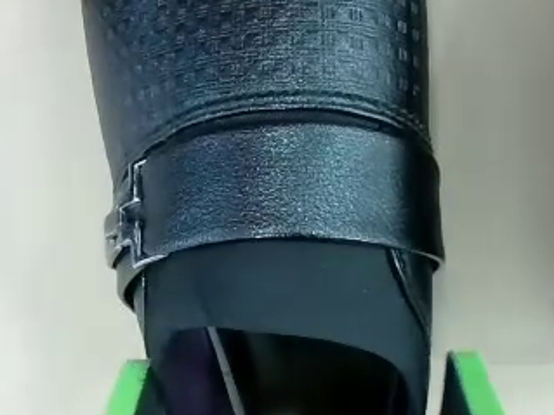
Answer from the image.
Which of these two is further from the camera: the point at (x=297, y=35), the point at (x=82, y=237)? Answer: point at (x=82, y=237)
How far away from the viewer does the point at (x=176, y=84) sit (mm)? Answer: 129
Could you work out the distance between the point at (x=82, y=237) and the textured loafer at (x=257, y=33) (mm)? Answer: 131
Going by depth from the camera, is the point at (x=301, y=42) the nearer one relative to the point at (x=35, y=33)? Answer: yes
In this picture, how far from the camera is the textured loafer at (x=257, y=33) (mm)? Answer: 121
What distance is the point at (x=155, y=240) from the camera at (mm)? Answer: 127
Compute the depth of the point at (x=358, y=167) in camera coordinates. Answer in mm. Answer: 117
